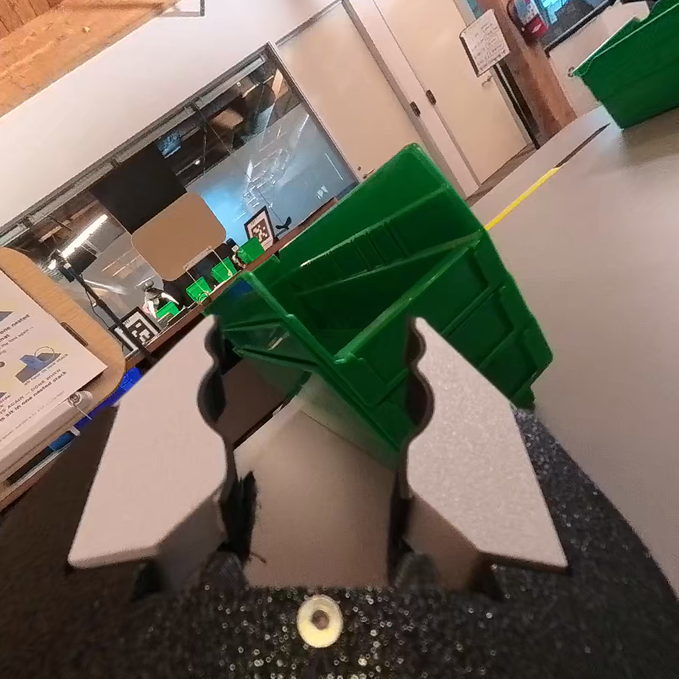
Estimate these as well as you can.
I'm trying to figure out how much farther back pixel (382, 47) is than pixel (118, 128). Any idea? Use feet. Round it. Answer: 3
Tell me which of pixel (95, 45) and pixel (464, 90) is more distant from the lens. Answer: pixel (464, 90)
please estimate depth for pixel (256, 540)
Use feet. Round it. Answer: 1
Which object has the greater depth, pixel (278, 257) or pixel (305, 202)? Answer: pixel (305, 202)
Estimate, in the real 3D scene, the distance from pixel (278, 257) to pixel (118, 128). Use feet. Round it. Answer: 13
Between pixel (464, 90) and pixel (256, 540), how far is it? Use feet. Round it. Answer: 18
